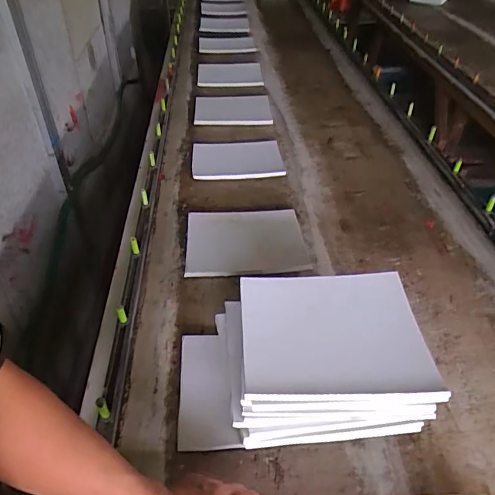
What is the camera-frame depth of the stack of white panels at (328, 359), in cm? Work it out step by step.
Edge pixels: (233, 393), (451, 393)
Actual size across the line of sight ≈ 35.7 cm
Size in pixels = 451 − 233 = 218 px
Focal length ≈ 430 px
Depth = focal length × actual size ÷ size in pixels = 430 × 35.7 ÷ 218 = 70.4 cm
